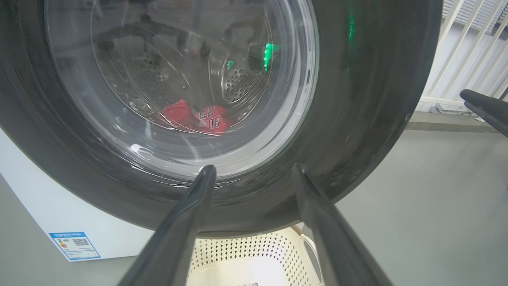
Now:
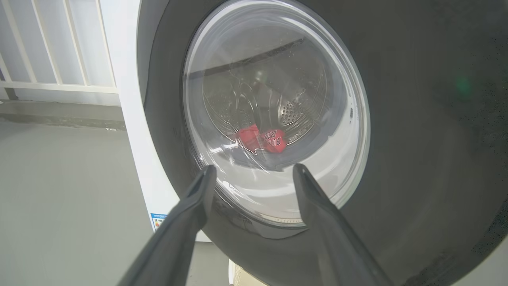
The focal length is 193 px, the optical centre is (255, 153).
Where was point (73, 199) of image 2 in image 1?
out of view
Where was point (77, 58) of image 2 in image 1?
out of view
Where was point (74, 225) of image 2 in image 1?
out of view
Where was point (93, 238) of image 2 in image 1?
out of view
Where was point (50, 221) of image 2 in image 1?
out of view
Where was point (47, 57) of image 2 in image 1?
out of view
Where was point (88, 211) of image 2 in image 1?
out of view
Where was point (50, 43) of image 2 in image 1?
out of view
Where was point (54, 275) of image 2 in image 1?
out of view
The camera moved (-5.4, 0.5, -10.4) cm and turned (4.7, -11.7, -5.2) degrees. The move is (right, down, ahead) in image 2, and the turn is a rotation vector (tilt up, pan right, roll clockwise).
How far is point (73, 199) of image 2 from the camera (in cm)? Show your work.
Match in image 1: out of view, so can't triangulate
Depth ≈ 72.2 cm
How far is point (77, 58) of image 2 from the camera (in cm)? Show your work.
Match in image 1: out of view, so can't triangulate
Depth ≈ 100.6 cm
